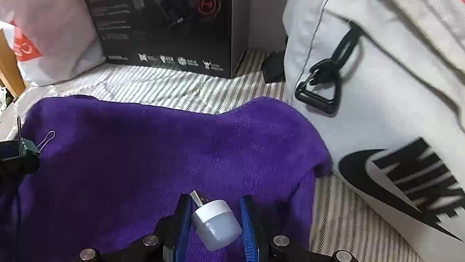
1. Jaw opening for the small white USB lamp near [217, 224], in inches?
0.8
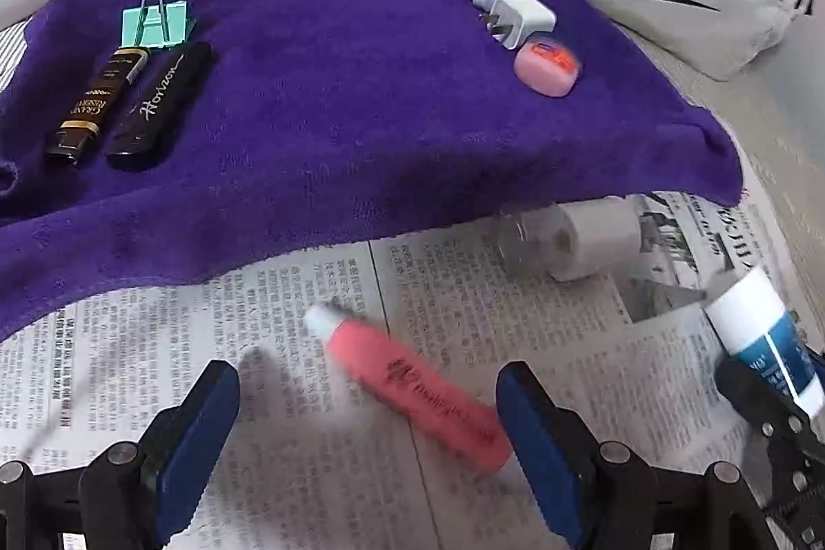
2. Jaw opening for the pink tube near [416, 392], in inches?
0.7
